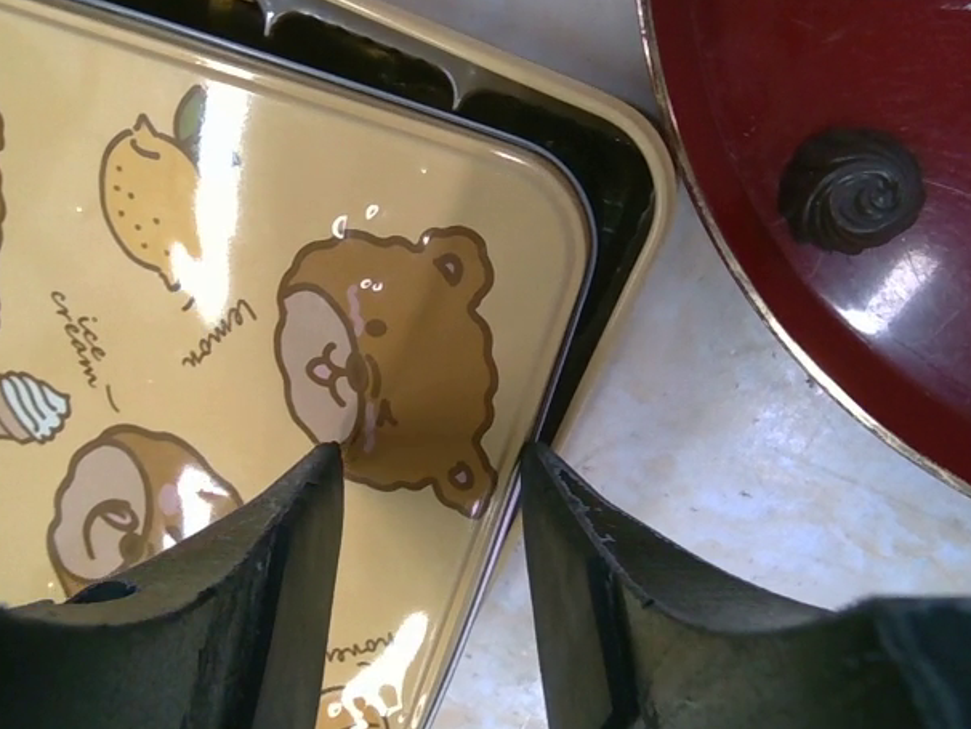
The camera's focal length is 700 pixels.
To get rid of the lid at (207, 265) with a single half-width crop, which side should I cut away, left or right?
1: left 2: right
1
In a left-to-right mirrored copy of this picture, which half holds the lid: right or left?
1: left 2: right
2
